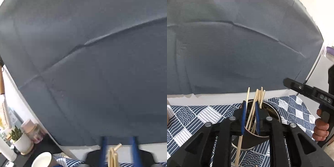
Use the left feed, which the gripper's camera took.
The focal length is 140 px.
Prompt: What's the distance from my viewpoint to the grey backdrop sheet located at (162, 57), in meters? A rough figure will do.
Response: 0.23

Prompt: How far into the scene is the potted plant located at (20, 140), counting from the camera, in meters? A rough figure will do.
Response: 0.52

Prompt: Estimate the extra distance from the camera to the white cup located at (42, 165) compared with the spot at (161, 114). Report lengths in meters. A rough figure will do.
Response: 0.13

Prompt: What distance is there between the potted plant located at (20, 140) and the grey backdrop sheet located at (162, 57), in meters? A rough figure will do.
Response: 0.58

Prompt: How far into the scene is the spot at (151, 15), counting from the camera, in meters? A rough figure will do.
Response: 0.20

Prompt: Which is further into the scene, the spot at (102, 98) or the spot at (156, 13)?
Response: spot at (102, 98)

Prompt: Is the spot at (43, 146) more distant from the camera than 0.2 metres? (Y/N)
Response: Y

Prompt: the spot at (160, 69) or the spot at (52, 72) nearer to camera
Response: spot at (160, 69)

